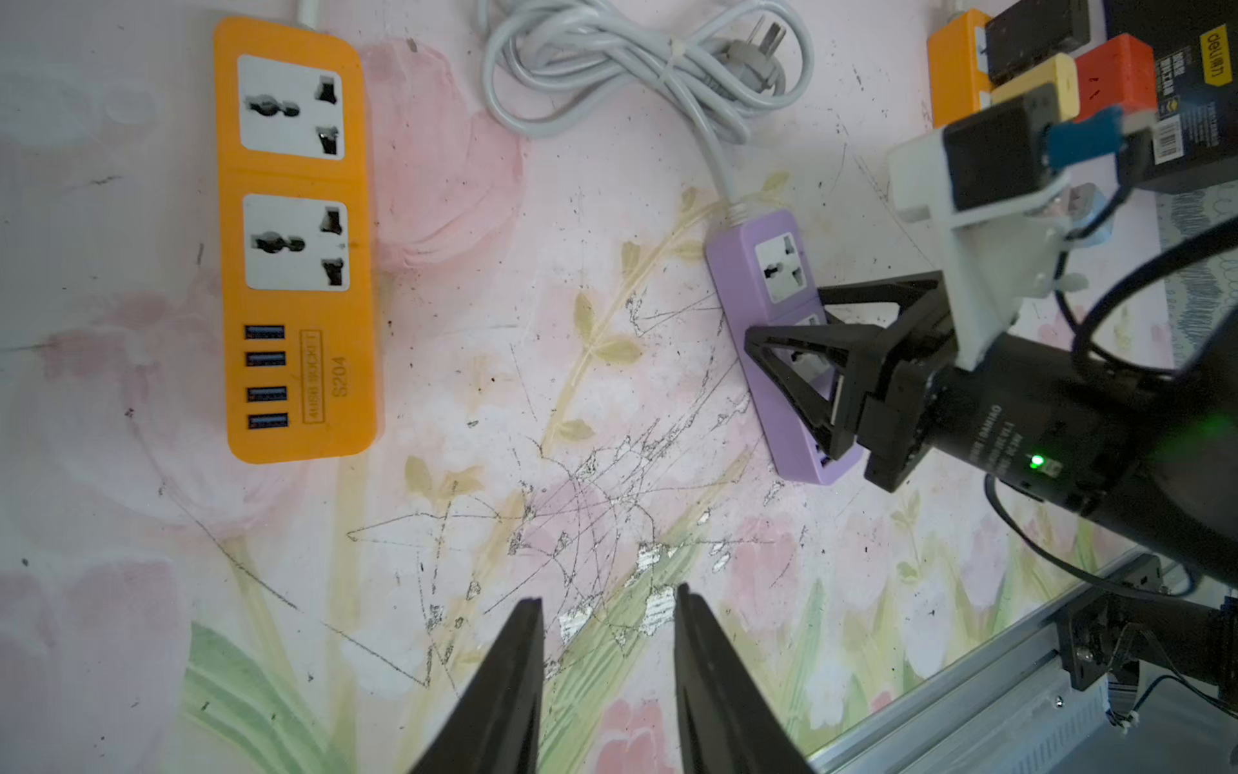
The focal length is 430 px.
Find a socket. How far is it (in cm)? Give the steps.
Location: (290, 95)
Endpoints: (285, 153), (296, 64)
Size in the image = sqrt((296 - 285)**2 + (153 - 64)**2) = 90 px
Real size ~ 3.4 cm
Depth = focal length * real size / size in the image = 430 * 3.4 / 90 = 16.2 cm
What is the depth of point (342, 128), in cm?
17.6
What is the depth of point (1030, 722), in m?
0.38
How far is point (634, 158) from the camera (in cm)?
25.9
